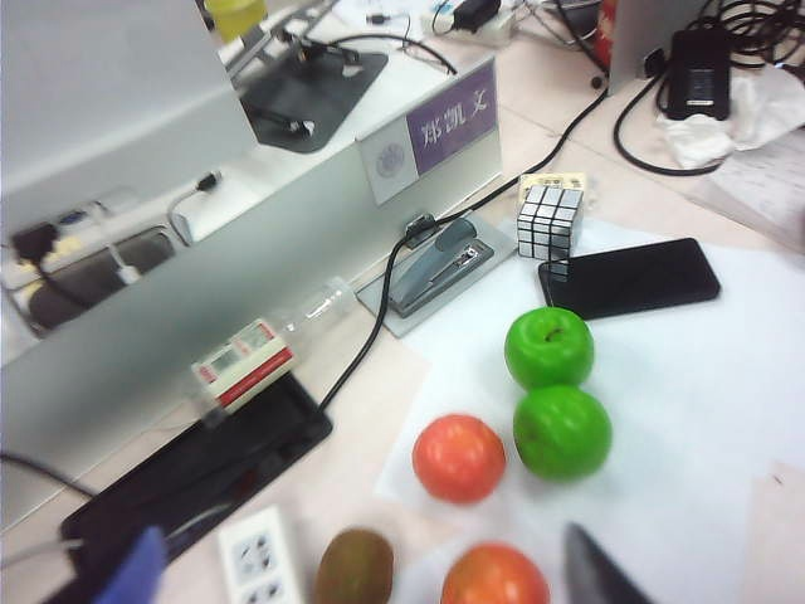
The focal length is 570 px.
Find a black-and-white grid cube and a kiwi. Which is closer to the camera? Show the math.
Black-and-white grid cube: pixel (549, 213), depth ≈ 60.9 cm
Kiwi: pixel (356, 569), depth ≈ 43.7 cm
Depths: 43.7 < 60.9
Answer: kiwi
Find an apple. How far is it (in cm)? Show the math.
Pixel: (549, 349)
Endpoints: (504, 353), (592, 341)
Apparent span = √((592 - 504)² + (353 - 341)²) = 89 px
Physical span ≈ 7.8 cm
Distance from the camera = focal length × physical span / apparent span = 570 × 7.8 / 89 = 50.0 cm
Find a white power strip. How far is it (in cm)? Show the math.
Pixel: (255, 546)
Endpoints: (225, 570), (291, 554)
Apparent span = √((291 - 225)² + (570 - 554)²) = 68 px
Physical span ≈ 5.6 cm
Distance from the camera = focal length × physical span / apparent span = 570 × 5.6 / 68 = 46.9 cm
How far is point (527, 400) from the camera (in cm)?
47.7
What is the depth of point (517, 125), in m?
0.799
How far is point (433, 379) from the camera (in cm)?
58.2
